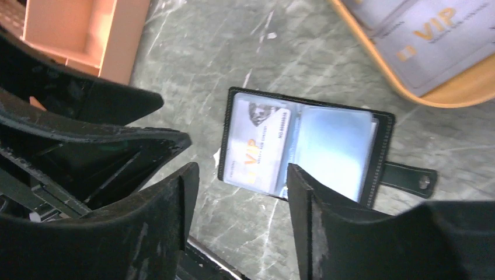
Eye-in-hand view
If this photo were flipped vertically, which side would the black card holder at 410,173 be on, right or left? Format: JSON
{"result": "right"}
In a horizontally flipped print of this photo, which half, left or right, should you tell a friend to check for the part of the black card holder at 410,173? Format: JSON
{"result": "left"}
